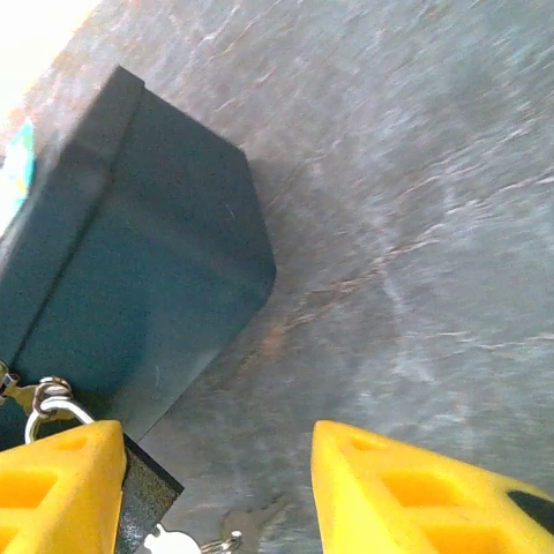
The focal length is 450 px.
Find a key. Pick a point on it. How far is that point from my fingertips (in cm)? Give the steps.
Where the fingertips would meet: pixel (218, 442), depth ≈ 9.3 cm
Key: pixel (178, 537), depth ≈ 14.7 cm
Forward = object depth - fingertip depth = 14.7 - 9.3 = 5.4 cm
Right of the fingertips ≈ -1.3 cm
Down from the fingertips ≈ 5.2 cm
Straight-line distance = sqrt(forward^2 + right^2 + down^2) = sqrt(5.4^2 + (-1.3)^2 + 5.2^2) = 7.6 cm
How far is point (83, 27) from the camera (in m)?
0.448
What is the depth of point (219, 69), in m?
0.274
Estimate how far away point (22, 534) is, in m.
0.055
